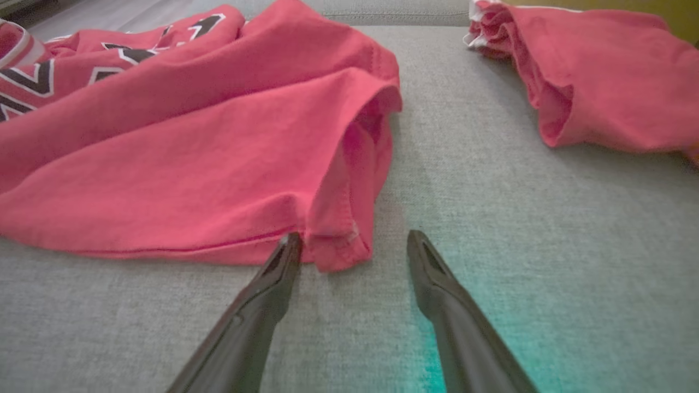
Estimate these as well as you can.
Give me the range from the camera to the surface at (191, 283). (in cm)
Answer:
Roughly 10.0 cm from the viewpoint.
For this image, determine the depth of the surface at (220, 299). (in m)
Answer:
Maybe 0.096 m.
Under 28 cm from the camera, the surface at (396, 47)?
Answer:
Yes.
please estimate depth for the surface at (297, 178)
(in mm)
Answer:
107 mm from the camera.
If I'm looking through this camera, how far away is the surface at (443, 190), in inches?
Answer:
Depth: 4.8 in.
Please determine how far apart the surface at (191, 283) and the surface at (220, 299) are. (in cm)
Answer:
They're about 1.4 cm apart.
